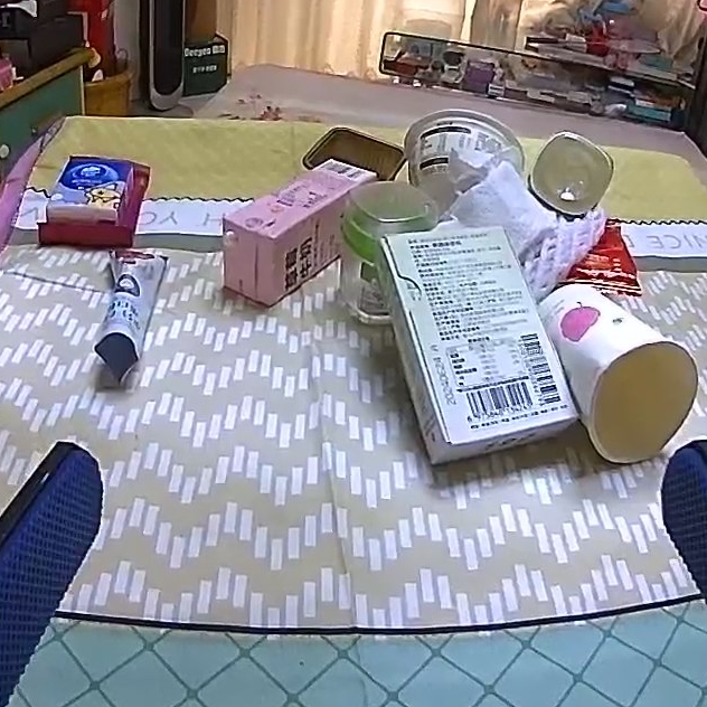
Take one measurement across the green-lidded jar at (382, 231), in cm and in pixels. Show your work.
Real size ≈ 8.3 cm
Edge pixels: (346, 306), (406, 183)
Size in the image = sqrt((406 - 346)^2 + (306 - 183)^2) = 137 px
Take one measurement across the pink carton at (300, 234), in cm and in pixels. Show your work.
Real size ≈ 5.9 cm
Edge pixels: (278, 190), (320, 271)
Size in the image = sqrt((320 - 278)^2 + (271 - 190)^2) = 91 px
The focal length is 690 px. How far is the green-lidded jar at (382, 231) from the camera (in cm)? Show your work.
Distance from the camera = focal length * real size / size in the image = 690 * 8.3 / 137 = 41.8 cm
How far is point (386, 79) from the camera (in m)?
2.750
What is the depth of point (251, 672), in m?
0.223
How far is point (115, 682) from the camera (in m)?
0.210
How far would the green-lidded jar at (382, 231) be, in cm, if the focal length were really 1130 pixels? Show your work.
Distance from the camera = focal length * real size / size in the image = 1130 * 8.3 / 137 = 68.5 cm
